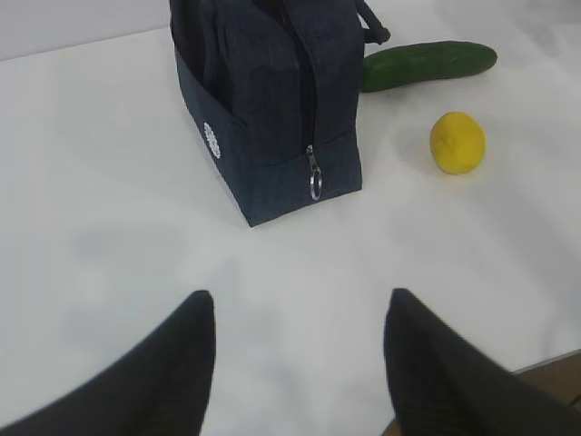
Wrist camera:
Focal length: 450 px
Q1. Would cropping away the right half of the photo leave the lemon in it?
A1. no

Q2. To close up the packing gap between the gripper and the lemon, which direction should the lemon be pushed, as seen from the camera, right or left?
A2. left

